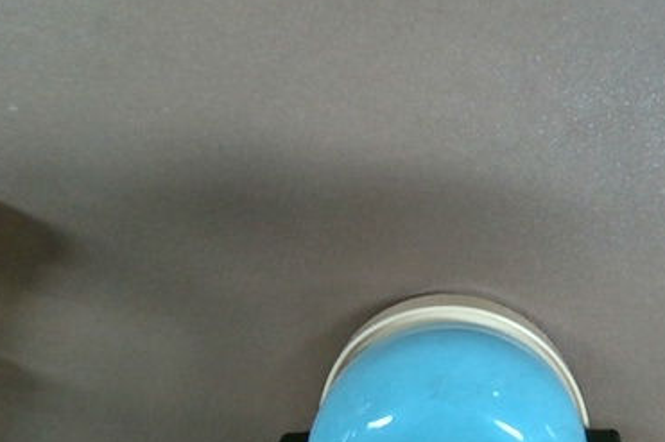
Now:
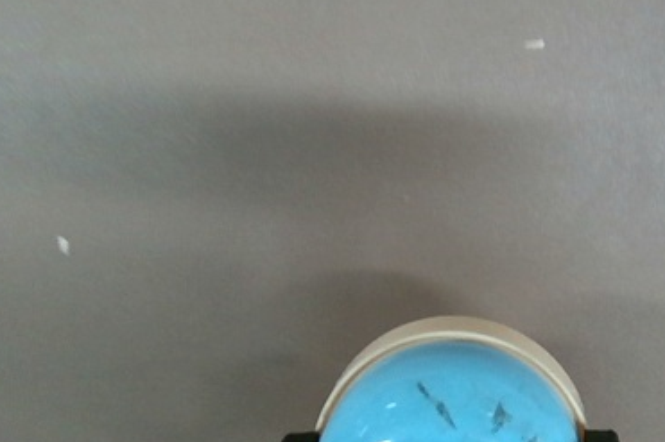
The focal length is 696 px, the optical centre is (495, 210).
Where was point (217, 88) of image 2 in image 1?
out of view
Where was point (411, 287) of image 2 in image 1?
out of view
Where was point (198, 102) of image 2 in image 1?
out of view
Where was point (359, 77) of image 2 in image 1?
out of view
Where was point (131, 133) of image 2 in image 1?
out of view
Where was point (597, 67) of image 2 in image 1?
out of view
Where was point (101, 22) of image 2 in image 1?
out of view
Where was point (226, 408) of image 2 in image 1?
out of view
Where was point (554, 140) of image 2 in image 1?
out of view
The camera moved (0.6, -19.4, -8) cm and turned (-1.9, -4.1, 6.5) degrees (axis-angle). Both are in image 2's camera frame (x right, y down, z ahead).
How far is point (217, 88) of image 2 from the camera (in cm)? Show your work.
In image 1: out of view, so can't triangulate
Depth by eye: about 22.0 cm
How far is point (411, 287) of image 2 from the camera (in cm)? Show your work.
In image 1: out of view, so can't triangulate
Depth by eye: about 22.6 cm
